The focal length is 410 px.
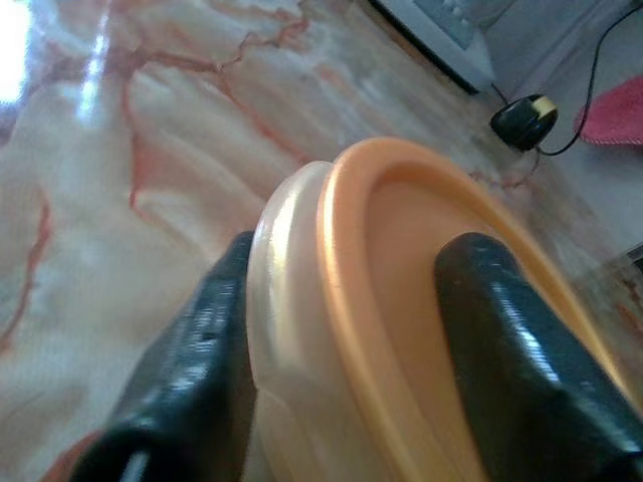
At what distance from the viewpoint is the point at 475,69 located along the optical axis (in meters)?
0.488

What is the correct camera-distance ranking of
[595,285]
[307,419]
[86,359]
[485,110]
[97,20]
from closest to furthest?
1. [307,419]
2. [86,359]
3. [97,20]
4. [595,285]
5. [485,110]

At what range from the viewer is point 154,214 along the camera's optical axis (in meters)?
0.124

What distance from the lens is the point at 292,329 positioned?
67mm

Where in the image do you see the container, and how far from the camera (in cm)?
(300, 302), 6.8 cm

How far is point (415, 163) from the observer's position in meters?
0.118

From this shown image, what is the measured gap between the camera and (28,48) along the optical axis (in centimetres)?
13.2

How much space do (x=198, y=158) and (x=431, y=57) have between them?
418mm

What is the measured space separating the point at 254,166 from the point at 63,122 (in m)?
0.066

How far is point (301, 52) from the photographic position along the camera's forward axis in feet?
0.857

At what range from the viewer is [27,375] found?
8.4cm

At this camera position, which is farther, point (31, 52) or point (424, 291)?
point (31, 52)

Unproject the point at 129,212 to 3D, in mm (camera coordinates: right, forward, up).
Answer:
(-57, 119, 7)

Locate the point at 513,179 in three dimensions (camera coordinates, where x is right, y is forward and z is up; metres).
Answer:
(0.189, 0.397, 0.057)

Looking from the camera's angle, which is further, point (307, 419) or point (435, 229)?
point (435, 229)

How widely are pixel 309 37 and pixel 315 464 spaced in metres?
0.284

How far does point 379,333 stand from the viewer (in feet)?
0.207

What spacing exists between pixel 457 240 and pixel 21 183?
0.113 meters
